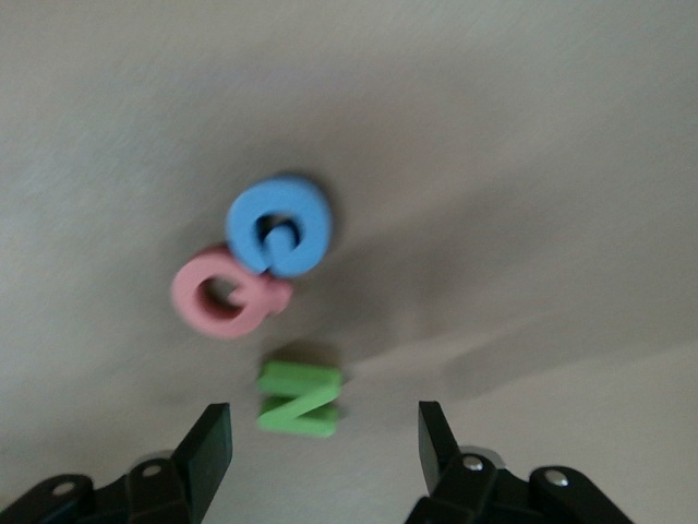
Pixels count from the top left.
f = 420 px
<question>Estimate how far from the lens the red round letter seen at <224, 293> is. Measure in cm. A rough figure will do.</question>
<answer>15 cm</answer>
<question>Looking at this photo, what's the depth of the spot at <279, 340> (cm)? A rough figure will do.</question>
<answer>16 cm</answer>
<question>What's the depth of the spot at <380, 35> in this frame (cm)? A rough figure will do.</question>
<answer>11 cm</answer>
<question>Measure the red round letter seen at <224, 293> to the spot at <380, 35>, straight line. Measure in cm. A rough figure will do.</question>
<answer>10 cm</answer>
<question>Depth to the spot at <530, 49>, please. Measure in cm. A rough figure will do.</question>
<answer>11 cm</answer>
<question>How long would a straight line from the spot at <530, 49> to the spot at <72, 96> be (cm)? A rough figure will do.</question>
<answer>13 cm</answer>
